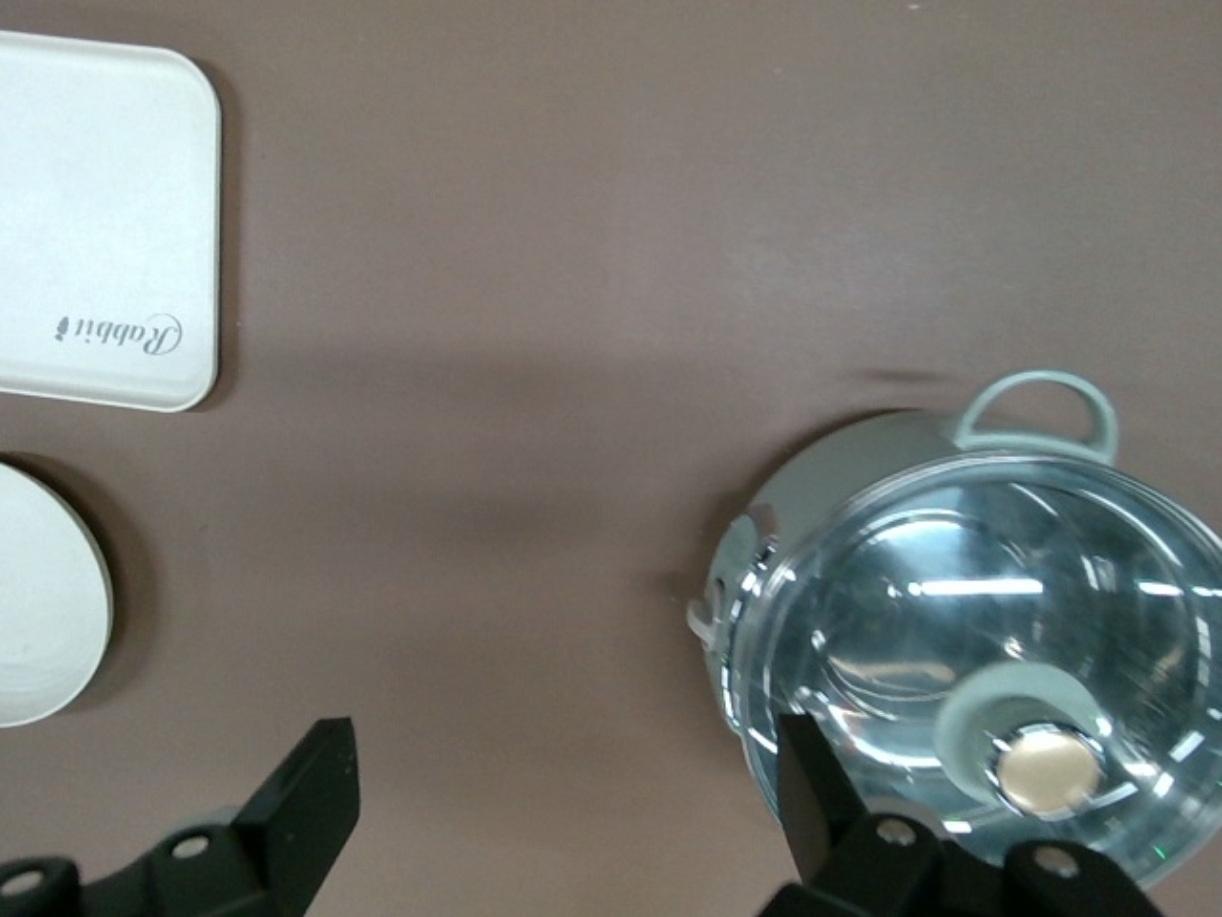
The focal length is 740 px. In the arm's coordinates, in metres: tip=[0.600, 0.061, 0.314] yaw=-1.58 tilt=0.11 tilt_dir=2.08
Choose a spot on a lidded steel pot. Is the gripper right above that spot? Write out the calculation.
Lidded steel pot: pixel (993, 633)
Spot straight below the gripper: (642, 470)
Error right in the image ≈ 0.200 m
Error up in the image ≈ -0.083 m
Image right, in the arm's axes = (cos(yaw), sin(yaw)) = (cos(-1.58), sin(-1.58)) = (-0.009, -1.000)
Image up, in the arm's axes = (-sin(yaw), cos(yaw)) = (1.000, -0.009)
Move = error right * image right + error up * image up = 0.200 * (-0.009, -1.000) + (-0.083) * (1.000, -0.009) = (-0.085, -0.199) m
Goal = tip + move = (0.600, 0.061) + (-0.085, -0.199) = (0.515, -0.138) m
Distance to move = sqrt((-0.085)^2 + (-0.199)^2) = 0.216 m
Lined up (within 0.02 m)? 0.216 >= 0.02, so no
